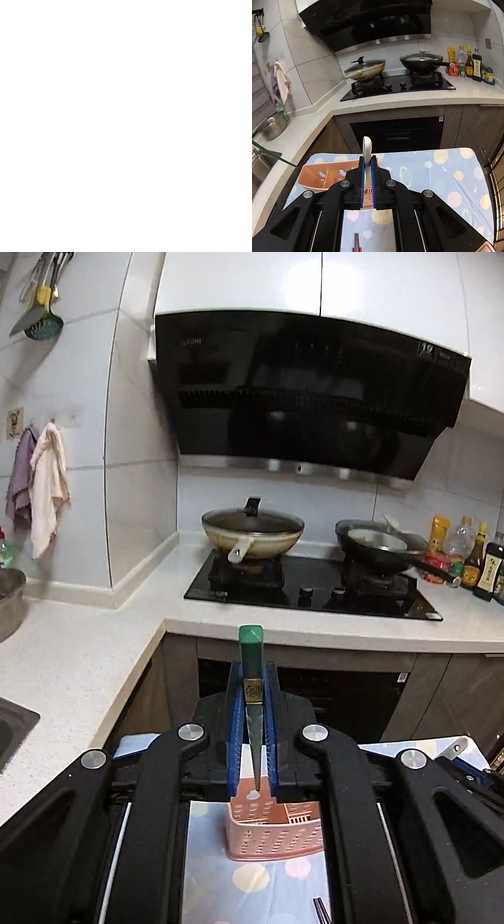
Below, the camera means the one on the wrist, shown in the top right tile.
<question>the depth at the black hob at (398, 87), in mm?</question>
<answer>737 mm.</answer>
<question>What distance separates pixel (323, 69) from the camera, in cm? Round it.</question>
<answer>83 cm.</answer>
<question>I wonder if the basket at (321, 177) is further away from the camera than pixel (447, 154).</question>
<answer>Nope.</answer>
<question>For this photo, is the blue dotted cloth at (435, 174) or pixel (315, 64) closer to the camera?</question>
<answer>The blue dotted cloth at (435, 174).</answer>
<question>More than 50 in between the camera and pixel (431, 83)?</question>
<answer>Nope.</answer>
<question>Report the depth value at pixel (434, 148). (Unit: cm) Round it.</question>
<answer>77 cm.</answer>
